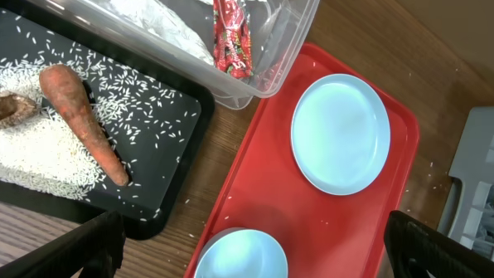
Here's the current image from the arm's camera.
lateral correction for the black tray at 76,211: left
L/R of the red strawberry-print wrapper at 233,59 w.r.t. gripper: left
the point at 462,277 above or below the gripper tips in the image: below
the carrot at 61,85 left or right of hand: left
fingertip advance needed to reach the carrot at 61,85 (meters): 0.19
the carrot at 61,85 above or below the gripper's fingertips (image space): above
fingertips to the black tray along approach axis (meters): 0.15
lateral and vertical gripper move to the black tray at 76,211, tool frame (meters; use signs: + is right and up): -0.20, -0.14
